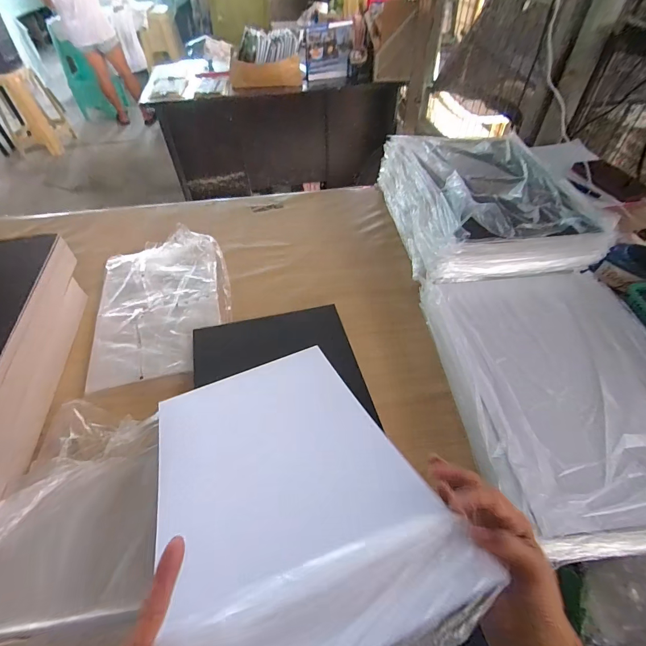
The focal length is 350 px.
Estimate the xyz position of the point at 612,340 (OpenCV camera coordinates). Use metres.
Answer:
(0.452, 0.028, 0.542)

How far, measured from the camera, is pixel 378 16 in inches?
78.95

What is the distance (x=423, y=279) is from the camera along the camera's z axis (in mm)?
656

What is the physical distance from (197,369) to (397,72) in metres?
2.31

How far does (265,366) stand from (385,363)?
19.7cm

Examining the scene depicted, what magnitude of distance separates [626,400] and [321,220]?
68.3 centimetres

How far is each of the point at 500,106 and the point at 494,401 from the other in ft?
4.18

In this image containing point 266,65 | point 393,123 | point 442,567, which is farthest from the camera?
point 393,123

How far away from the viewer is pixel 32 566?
408 mm

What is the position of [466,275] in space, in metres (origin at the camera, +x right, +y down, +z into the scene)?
(0.259, -0.086, 0.628)

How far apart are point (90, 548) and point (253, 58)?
242.3cm

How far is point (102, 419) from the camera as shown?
1.737 ft

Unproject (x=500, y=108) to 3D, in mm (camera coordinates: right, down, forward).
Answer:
(659, -798, 1291)

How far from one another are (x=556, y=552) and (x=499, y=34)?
1.60 m

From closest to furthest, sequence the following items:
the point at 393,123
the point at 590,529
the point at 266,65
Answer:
the point at 590,529 < the point at 266,65 < the point at 393,123

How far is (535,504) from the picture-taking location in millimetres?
392

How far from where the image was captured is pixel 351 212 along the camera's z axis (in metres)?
0.90

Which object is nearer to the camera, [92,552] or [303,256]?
[92,552]

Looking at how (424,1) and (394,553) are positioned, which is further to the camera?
(424,1)

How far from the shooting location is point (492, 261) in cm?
61.8

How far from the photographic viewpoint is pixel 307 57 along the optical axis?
2146mm

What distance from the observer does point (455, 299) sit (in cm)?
61.2

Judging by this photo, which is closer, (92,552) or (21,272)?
(92,552)
